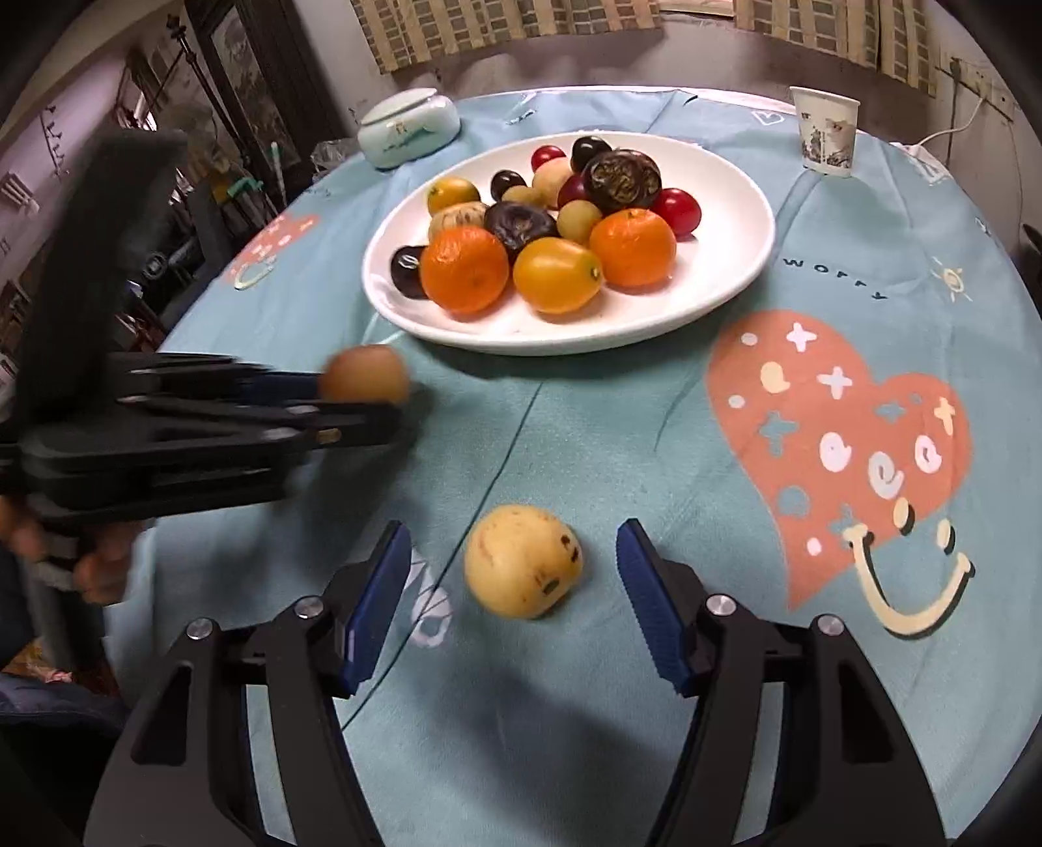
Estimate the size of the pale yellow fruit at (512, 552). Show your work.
Real span ≈ 3.7 cm
Endpoints: (479, 519), (560, 601)
Apparent span = sqrt((560 - 479)^2 + (601 - 519)^2) = 115 px
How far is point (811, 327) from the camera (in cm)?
15.8
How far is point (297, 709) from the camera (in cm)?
4.6
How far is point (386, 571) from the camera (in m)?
0.10
